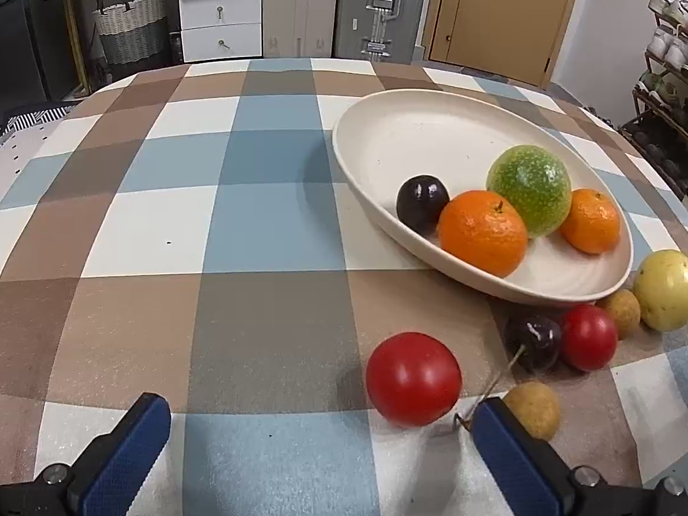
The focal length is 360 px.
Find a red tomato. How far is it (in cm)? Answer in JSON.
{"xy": [413, 379], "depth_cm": 10.8}
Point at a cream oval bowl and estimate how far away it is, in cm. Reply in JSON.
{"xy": [389, 119], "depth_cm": 23.6}
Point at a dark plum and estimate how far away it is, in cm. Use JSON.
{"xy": [422, 201], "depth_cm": 16.5}
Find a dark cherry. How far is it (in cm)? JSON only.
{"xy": [534, 339], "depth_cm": 12.7}
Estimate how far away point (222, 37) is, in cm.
132.0
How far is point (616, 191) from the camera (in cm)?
24.9
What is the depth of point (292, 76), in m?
0.31
